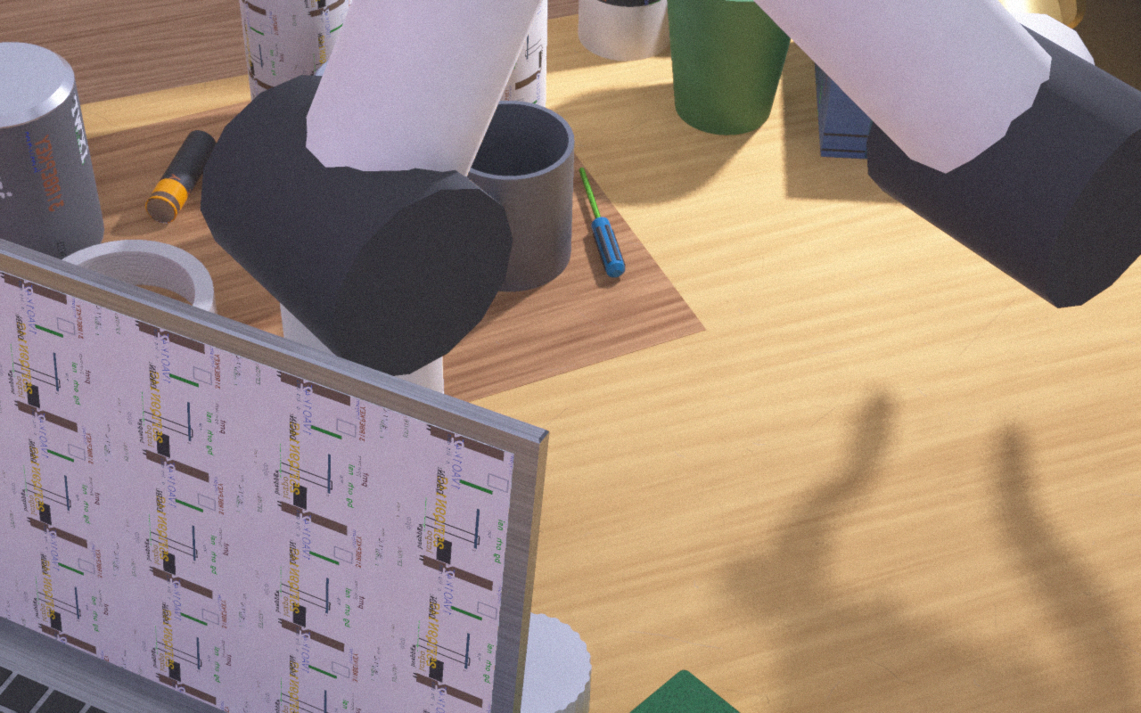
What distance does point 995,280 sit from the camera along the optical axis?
101.2 centimetres

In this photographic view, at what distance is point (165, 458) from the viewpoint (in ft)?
2.307

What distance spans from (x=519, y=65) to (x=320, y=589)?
1.399 feet

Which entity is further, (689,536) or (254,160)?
(689,536)

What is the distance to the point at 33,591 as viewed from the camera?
783 millimetres

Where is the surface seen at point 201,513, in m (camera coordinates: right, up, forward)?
(-0.143, -0.061, 0.711)

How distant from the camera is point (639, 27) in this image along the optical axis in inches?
44.93

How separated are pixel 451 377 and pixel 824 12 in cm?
33.7

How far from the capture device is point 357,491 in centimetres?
66.8

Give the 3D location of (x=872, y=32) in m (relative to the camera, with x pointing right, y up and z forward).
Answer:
(0.113, 0.121, 0.684)

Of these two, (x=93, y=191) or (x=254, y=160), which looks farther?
(x=93, y=191)

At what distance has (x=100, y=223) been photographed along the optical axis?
39.63 inches

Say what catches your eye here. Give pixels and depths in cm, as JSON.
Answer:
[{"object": "battery", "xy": [180, 177], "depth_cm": 103.4}]

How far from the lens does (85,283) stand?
67.3 centimetres

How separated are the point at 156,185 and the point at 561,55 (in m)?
0.278

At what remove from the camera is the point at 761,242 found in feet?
3.383

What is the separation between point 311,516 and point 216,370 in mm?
66

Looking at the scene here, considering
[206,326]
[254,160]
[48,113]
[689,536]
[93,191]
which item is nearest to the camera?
[206,326]
